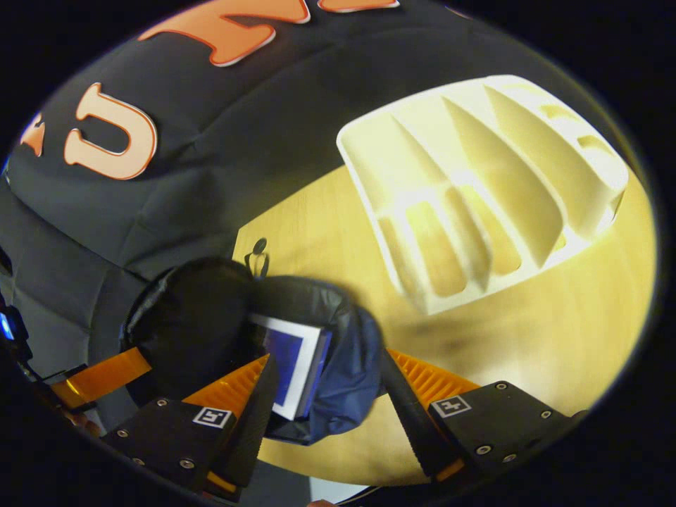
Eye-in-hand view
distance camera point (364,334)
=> 254 millimeters.
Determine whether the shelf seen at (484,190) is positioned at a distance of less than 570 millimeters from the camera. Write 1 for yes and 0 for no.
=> 1
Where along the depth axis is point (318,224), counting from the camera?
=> 482 millimeters.
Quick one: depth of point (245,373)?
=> 107 millimeters.
